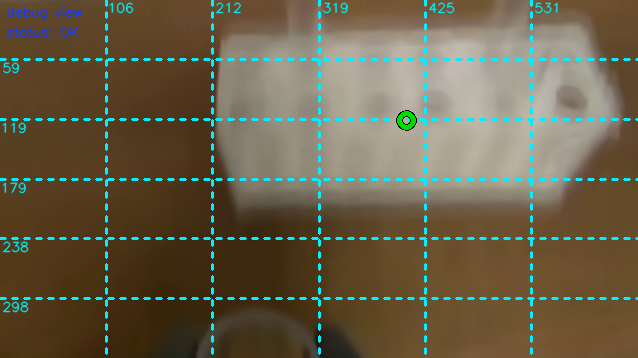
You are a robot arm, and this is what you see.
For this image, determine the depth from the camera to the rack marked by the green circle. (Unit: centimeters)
31.5 centimetres
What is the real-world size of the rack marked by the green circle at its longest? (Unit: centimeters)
18.9 centimetres
